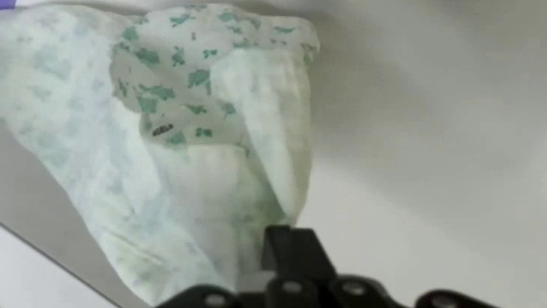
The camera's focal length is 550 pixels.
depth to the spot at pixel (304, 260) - 5.8 in.
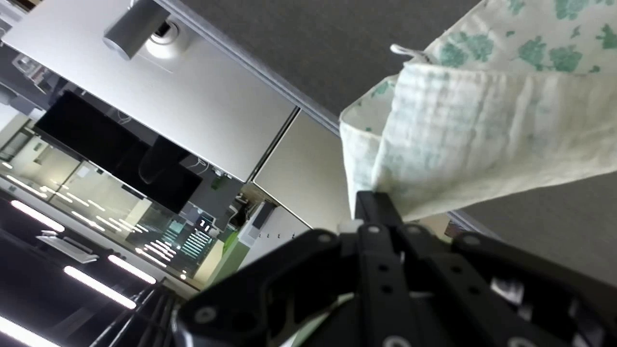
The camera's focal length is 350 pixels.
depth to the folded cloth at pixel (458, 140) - 6.3 in.
